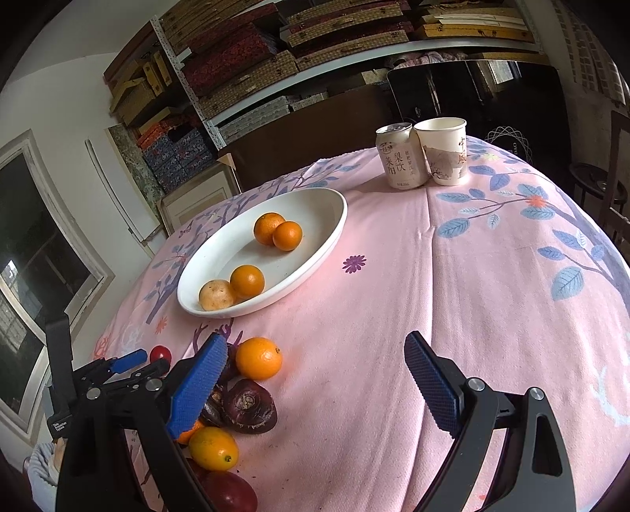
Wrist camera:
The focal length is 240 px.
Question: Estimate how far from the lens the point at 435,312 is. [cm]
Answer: 16.7

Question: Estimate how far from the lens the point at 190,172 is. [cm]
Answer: 129.0

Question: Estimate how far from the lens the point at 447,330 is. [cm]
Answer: 15.1

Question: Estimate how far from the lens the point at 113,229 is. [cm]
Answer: 105.1

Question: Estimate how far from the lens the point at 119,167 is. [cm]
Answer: 105.2

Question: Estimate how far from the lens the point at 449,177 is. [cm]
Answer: 27.1

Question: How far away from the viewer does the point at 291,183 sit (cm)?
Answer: 49.3

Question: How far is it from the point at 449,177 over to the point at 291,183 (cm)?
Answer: 32.5

